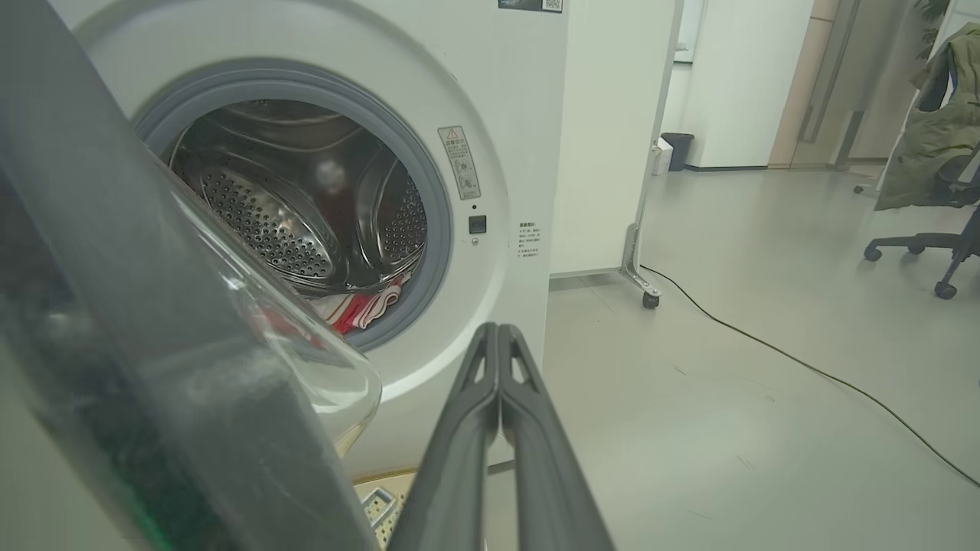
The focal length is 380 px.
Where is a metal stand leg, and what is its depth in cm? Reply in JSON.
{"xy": [651, 295], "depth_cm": 116.7}
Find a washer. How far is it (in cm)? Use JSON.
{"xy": [423, 66], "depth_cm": 35.0}
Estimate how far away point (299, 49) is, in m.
0.327
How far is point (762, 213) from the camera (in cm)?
208.9
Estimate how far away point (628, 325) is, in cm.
110.0
